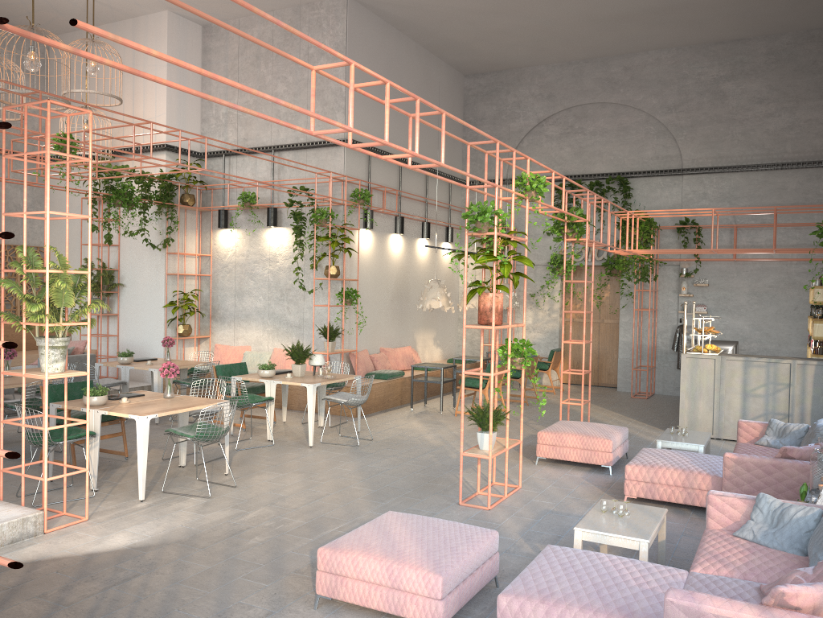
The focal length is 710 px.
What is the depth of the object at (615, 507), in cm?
535.7
